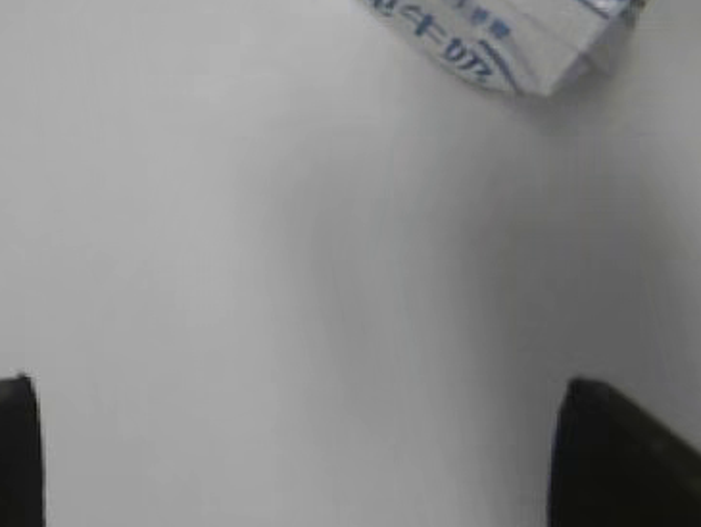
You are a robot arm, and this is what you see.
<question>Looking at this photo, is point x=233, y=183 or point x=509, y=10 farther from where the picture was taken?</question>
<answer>point x=233, y=183</answer>
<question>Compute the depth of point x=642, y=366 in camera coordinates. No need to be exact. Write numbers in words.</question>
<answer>three hundred eight millimetres</answer>
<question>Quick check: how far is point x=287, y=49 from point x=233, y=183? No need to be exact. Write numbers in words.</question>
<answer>forty-seven millimetres</answer>
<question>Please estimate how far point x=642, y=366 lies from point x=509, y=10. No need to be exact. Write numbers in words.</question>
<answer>one hundred sixty-four millimetres</answer>
